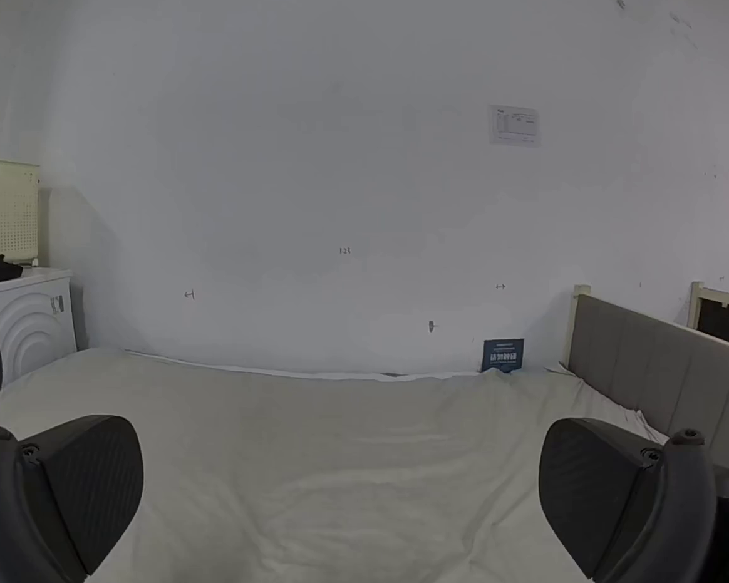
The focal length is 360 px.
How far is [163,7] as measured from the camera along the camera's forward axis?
1.13 metres

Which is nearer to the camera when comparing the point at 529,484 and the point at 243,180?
the point at 529,484

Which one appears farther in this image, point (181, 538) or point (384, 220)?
point (384, 220)

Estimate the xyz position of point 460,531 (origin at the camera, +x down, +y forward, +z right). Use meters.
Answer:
(0.456, 0.566, 0.185)

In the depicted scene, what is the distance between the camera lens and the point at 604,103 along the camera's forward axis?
1.23 metres

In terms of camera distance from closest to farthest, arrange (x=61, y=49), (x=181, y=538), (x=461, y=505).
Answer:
(x=181, y=538), (x=461, y=505), (x=61, y=49)

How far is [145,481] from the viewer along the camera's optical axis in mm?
607

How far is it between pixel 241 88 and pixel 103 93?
0.77 meters

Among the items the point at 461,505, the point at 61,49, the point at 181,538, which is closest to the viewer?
the point at 181,538

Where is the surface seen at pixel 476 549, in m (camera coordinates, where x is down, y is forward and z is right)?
(0.467, 0.517, 0.205)

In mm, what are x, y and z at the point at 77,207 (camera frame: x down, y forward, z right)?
(-369, 1306, -1384)

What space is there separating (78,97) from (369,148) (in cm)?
152.0

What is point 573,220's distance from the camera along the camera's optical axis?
131.4cm

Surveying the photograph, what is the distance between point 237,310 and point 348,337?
45.8 centimetres

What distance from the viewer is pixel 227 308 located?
1372mm

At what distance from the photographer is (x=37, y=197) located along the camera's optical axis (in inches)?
45.96

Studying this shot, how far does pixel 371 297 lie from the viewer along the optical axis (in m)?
1.36

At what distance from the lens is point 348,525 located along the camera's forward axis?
1.920 feet

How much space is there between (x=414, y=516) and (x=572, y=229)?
4.112 ft

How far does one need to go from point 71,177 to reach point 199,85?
821mm

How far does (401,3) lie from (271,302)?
137.1 centimetres

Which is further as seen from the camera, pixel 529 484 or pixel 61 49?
pixel 61 49

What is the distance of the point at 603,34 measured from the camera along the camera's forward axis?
1165 millimetres
